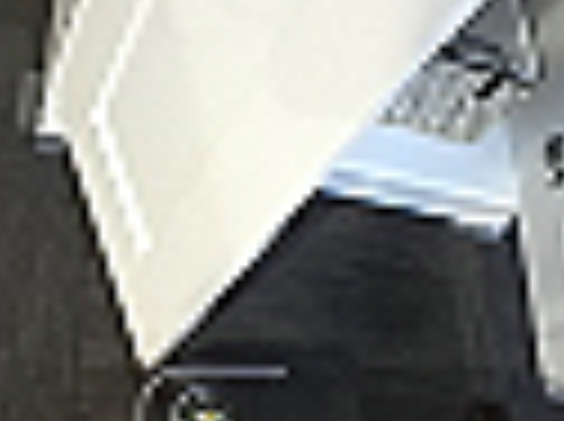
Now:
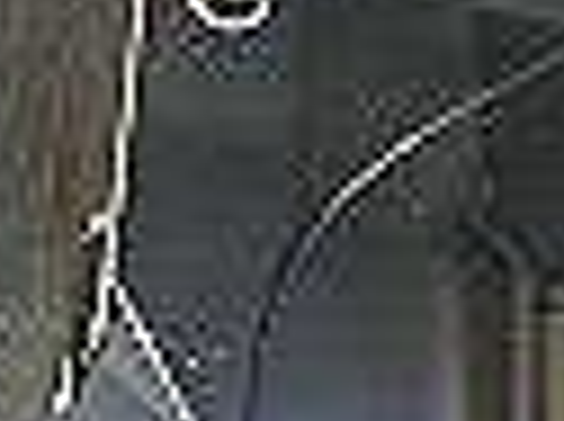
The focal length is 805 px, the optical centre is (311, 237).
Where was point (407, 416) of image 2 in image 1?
out of view
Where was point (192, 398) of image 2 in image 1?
out of view
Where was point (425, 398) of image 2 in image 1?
out of view
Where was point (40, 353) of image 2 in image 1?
out of view
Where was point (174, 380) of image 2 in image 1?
out of view
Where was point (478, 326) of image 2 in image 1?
out of view
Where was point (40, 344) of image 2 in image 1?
out of view
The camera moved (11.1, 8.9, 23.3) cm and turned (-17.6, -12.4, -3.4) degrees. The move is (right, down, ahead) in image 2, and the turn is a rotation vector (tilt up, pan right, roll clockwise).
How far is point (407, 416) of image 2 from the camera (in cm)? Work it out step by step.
Match in image 1: out of view, so can't triangulate
Depth by eye ~ 44.3 cm
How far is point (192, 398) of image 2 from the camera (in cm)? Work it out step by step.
Match in image 1: out of view, so can't triangulate
Depth by eye ~ 41.4 cm
